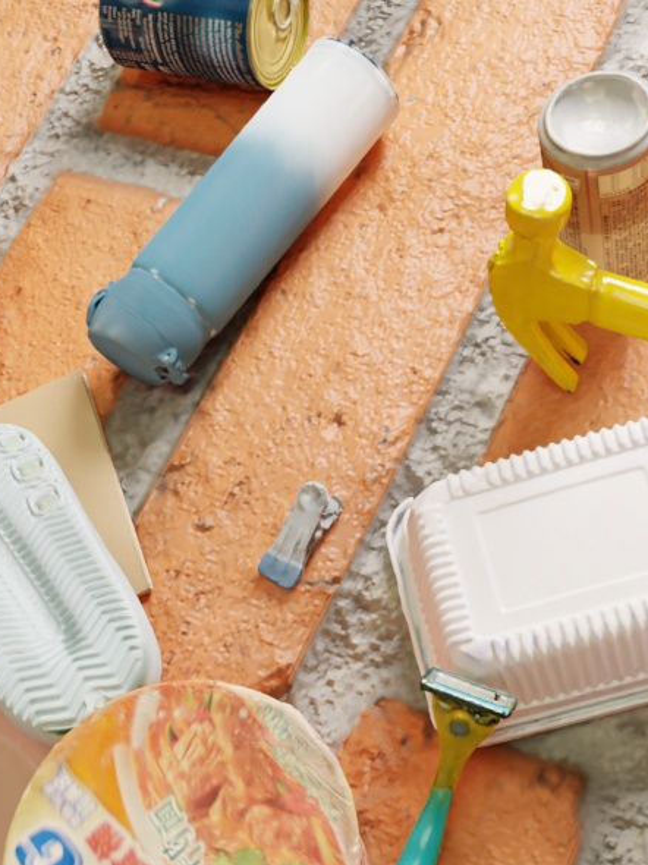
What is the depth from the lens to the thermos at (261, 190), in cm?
75.8
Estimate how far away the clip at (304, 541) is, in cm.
69.2
